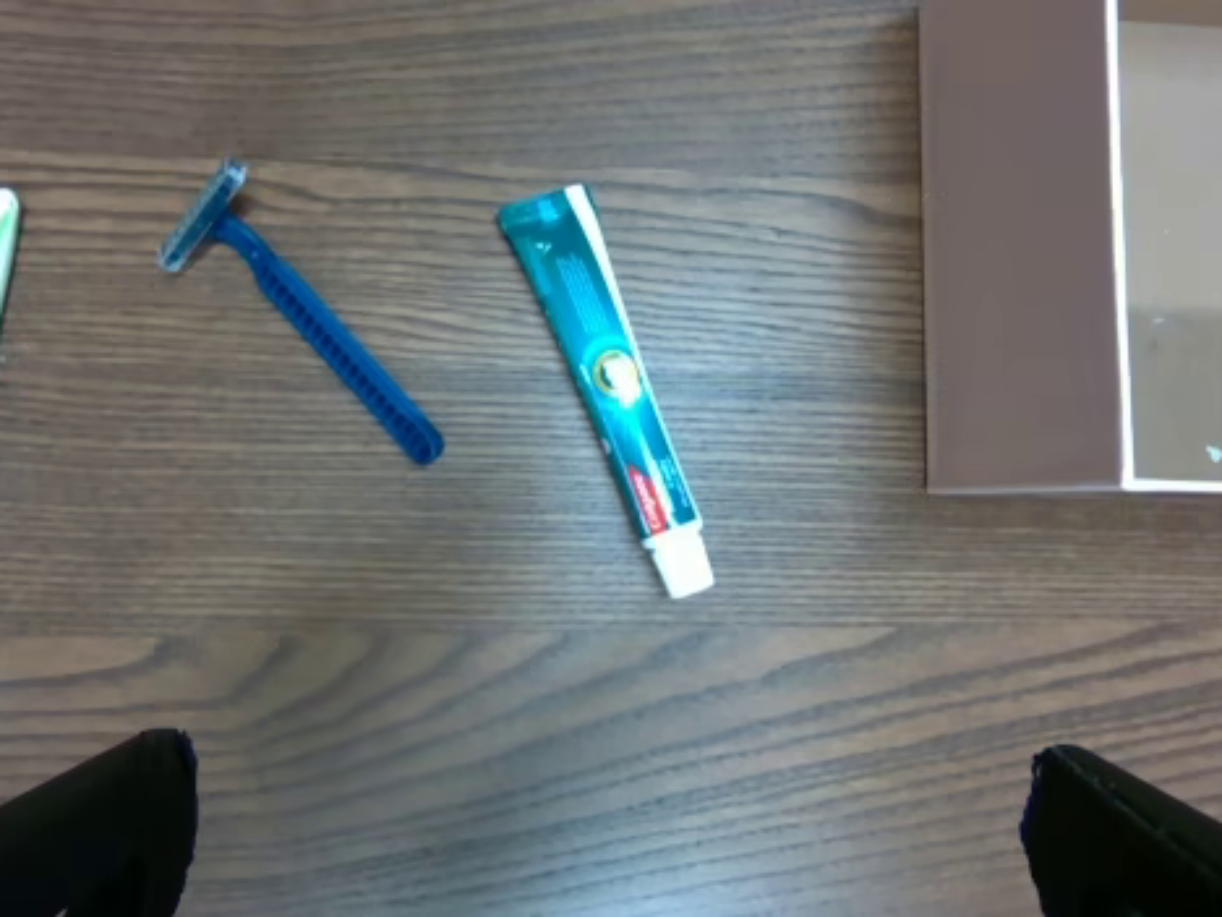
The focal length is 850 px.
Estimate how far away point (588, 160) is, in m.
0.300
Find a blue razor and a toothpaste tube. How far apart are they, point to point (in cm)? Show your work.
Blue razor: at (210, 220), depth ≈ 27.2 cm
Toothpaste tube: at (552, 225), depth ≈ 28.9 cm
Gap across the image ≈ 10.9 cm
Depth gap = 28.9 - 27.2 = 1.7 cm
Distance = sqrt(gap across the image^2 + depth gap^2) = sqrt(10.9^2 + 1.7^2) = 11.0 cm
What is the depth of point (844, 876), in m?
0.299
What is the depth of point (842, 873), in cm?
29.9
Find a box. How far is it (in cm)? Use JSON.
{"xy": [1184, 147], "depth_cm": 32.6}
